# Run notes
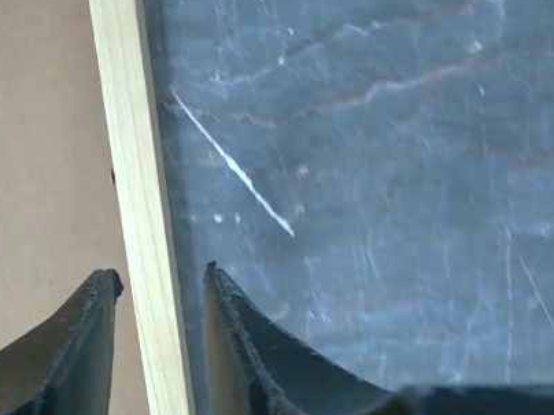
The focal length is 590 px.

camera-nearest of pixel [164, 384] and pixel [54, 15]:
Pixel [54, 15]
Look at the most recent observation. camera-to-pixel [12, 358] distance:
8 centimetres
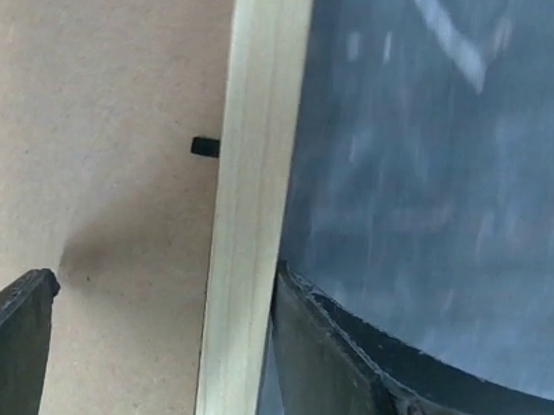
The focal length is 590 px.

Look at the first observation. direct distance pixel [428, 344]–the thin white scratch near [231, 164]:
10 centimetres
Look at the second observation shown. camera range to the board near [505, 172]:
14 centimetres
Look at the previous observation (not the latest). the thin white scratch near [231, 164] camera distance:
22 centimetres
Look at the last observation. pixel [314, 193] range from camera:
15 centimetres
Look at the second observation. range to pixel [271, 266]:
14 centimetres
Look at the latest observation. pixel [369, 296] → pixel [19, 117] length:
10 centimetres
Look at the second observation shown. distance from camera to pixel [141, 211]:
15 centimetres
